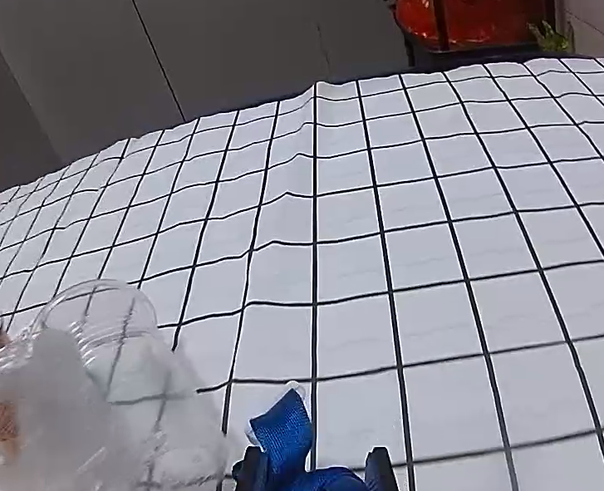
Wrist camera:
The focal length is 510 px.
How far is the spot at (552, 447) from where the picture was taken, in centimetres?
~17.0 cm
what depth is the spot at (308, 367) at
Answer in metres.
~0.232 m
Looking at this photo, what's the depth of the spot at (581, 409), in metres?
~0.178 m
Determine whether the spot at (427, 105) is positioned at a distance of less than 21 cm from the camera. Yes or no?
no
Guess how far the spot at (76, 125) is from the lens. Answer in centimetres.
~117.8 cm
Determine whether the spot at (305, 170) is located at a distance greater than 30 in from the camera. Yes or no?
no
